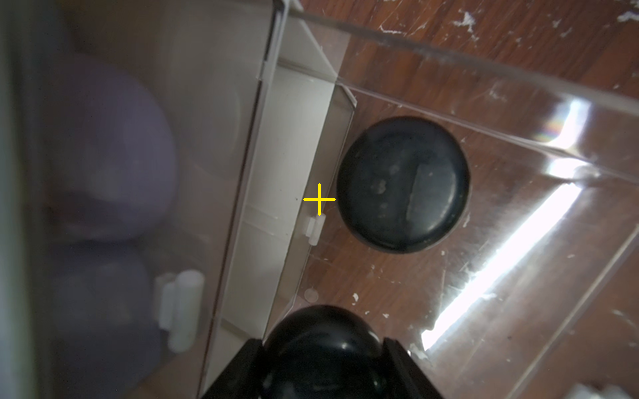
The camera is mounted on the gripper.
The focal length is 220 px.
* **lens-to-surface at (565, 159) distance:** 12.0 centimetres
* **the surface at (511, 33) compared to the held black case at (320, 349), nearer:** the held black case at (320, 349)
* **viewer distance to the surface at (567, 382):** 13.5 centimetres
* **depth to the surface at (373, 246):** 9.3 centimetres
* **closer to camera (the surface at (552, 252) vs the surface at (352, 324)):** the surface at (352, 324)
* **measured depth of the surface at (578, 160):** 11.8 centimetres
